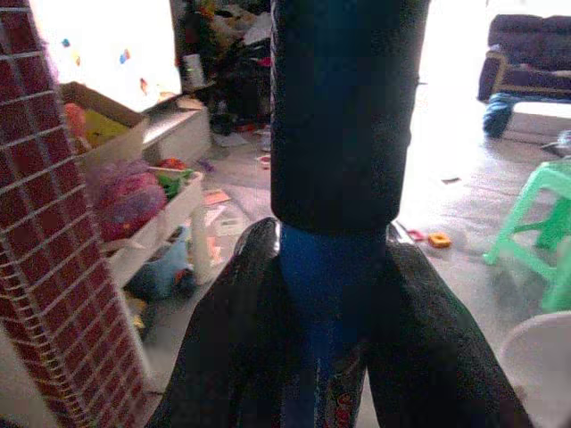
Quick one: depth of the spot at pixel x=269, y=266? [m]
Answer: about 0.072 m
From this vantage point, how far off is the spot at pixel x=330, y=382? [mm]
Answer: about 75 mm
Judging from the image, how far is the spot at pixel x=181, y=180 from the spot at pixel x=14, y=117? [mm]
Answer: about 546 mm
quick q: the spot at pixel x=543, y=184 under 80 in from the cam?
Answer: yep
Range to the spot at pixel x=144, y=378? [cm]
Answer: about 86.0 cm
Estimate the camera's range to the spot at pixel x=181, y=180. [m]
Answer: about 1.006 m
